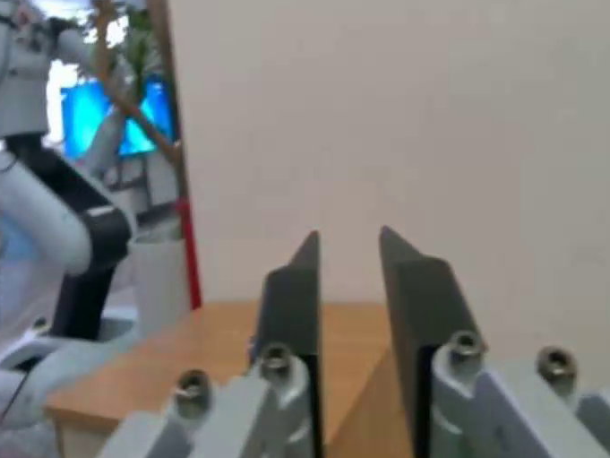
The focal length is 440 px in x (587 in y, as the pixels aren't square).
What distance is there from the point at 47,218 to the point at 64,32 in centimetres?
53.5

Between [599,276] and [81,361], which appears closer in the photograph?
[599,276]

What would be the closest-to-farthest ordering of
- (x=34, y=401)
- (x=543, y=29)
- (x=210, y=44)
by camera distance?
(x=543, y=29)
(x=210, y=44)
(x=34, y=401)

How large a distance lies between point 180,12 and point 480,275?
0.625 m

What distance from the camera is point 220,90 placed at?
79.3 centimetres

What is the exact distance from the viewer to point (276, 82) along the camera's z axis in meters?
0.740

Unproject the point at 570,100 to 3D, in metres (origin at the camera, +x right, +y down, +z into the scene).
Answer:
(0.346, -0.125, 0.552)

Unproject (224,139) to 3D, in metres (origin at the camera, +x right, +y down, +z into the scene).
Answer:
(-0.147, -0.124, 0.805)

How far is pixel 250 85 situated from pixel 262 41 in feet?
0.198

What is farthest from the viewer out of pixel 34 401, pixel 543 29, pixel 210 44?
pixel 34 401

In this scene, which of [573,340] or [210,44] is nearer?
[573,340]

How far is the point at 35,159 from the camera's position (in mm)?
1566

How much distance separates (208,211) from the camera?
2.780ft

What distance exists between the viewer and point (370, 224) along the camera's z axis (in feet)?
2.309

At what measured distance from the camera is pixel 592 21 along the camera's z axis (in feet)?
1.731

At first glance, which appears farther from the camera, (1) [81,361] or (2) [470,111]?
(1) [81,361]

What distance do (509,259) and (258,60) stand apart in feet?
1.534

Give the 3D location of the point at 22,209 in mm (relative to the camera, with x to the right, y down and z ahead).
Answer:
(-926, -49, 1455)

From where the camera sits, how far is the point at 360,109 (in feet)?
2.235

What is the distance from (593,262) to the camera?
569 millimetres

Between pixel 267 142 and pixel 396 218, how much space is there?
247 millimetres

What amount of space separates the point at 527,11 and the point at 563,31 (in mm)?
50

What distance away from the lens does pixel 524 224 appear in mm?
600
